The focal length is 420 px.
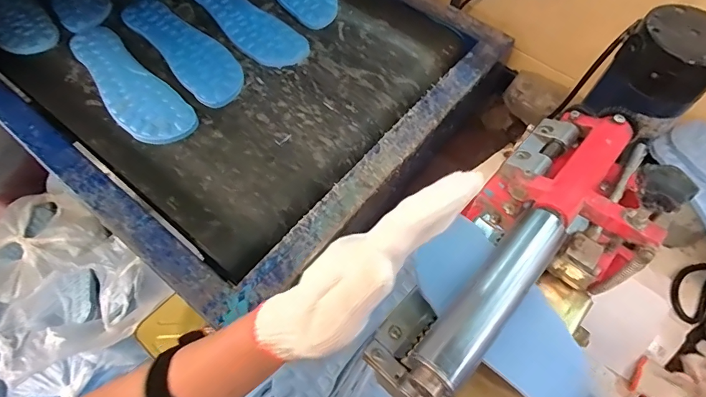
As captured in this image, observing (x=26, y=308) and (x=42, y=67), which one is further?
(x=26, y=308)

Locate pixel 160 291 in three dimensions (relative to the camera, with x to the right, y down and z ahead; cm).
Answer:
(-35.2, 17.0, 76.9)

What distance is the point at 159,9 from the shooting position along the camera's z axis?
0.662 meters

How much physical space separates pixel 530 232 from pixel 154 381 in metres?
0.308

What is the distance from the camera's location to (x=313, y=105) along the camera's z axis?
0.587 m

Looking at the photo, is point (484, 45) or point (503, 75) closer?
point (484, 45)

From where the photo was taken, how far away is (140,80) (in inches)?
23.19

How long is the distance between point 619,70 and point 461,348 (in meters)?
0.349

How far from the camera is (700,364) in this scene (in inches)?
20.11

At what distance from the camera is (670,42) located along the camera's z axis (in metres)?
0.379

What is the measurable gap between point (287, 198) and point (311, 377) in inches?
7.96

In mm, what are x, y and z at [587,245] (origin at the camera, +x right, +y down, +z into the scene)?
(199, 40, 348)

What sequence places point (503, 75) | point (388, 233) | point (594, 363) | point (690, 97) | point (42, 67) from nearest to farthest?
point (388, 233), point (690, 97), point (594, 363), point (42, 67), point (503, 75)

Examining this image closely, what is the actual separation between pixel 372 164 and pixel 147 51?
379 mm

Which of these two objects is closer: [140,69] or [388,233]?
[388,233]

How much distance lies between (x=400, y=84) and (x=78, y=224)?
86.6 cm

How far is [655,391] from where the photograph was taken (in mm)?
490

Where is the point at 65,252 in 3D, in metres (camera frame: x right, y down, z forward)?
(-0.675, 0.127, 0.991)

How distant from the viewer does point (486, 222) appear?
38.3 cm

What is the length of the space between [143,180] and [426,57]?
441 millimetres

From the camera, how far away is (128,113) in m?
0.557

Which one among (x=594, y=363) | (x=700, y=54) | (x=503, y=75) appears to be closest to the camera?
(x=700, y=54)

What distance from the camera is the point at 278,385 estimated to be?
0.441 meters
